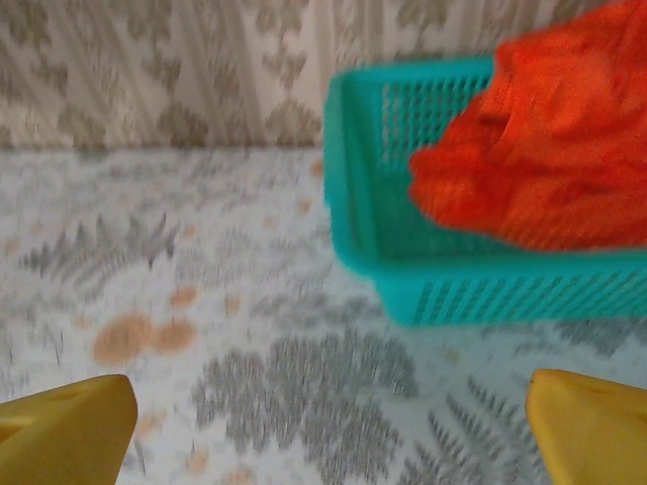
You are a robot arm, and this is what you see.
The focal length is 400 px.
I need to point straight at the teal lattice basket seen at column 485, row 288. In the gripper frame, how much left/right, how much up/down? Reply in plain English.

Go 93 mm to the right and 51 mm down.

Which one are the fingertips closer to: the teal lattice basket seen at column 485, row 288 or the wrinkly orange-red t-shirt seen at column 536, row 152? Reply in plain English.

The teal lattice basket is the nearer one.

